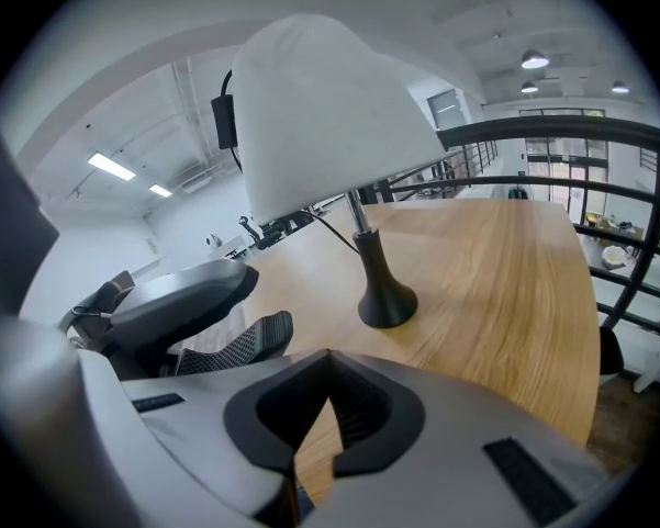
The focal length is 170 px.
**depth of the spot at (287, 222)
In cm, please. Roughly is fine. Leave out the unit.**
302

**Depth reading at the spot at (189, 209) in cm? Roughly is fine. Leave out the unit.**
438

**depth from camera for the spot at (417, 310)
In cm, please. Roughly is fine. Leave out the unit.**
24

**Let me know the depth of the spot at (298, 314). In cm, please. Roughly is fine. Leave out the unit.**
35

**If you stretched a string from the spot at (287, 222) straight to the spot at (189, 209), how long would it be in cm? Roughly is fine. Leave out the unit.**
418

